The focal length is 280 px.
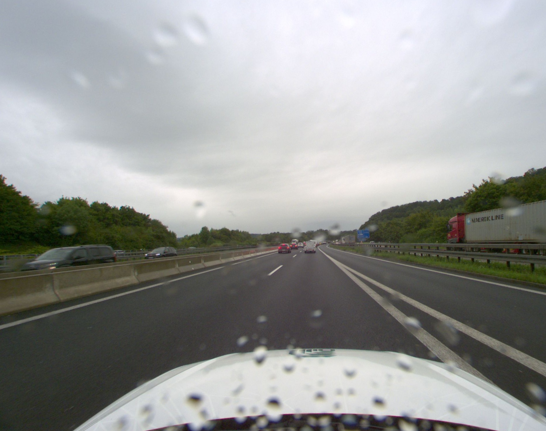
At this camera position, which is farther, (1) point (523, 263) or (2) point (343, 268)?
(2) point (343, 268)

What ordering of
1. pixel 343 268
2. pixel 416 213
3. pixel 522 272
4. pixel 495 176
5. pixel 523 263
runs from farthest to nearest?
1. pixel 416 213
2. pixel 495 176
3. pixel 343 268
4. pixel 523 263
5. pixel 522 272

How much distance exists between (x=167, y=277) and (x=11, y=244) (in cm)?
4931

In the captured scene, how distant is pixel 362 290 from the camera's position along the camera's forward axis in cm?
840

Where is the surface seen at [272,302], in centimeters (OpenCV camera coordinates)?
(3, 224, 726)

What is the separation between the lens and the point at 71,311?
7.13m

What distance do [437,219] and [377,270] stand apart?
53.6 meters

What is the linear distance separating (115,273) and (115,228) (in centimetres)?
6914

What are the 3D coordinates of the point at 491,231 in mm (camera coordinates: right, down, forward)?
(17359, 1214, 20406)

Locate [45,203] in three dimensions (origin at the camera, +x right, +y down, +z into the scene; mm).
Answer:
(-47922, -2001, 67997)

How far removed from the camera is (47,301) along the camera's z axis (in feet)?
26.5

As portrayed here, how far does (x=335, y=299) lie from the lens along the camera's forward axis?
23.7 feet

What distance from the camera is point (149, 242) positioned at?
3142 inches

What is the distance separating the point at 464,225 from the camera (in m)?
24.3

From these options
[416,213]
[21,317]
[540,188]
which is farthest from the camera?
[416,213]

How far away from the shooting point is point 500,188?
34.5 metres

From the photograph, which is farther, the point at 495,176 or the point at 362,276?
the point at 495,176

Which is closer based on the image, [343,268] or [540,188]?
[343,268]

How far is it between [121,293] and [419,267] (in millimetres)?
14443

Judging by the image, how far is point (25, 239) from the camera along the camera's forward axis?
50.1 metres

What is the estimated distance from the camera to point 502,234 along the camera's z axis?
19.2m

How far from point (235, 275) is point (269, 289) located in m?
4.93

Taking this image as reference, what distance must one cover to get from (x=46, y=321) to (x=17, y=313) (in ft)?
4.75
